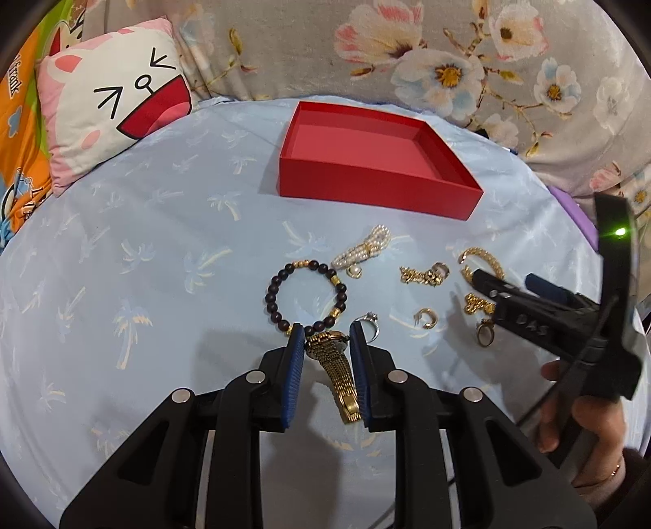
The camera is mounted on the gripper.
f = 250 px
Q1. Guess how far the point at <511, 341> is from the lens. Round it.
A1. The distance from the camera to the point at <511, 341> is 18 cm.

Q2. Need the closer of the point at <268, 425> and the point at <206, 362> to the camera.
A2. Measured from the camera, the closer of the point at <268, 425> and the point at <206, 362> is the point at <268, 425>.

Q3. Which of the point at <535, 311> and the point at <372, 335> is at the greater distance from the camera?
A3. From the camera's viewpoint, the farther of the point at <535, 311> and the point at <372, 335> is the point at <372, 335>.

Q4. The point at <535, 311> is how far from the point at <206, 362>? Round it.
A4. The point at <535, 311> lies at a distance from the point at <206, 362> of about 21 cm.

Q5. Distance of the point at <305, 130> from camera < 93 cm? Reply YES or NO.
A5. YES

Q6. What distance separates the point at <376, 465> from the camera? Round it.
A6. Along the camera's viewing axis, the point at <376, 465> is 11 cm out.

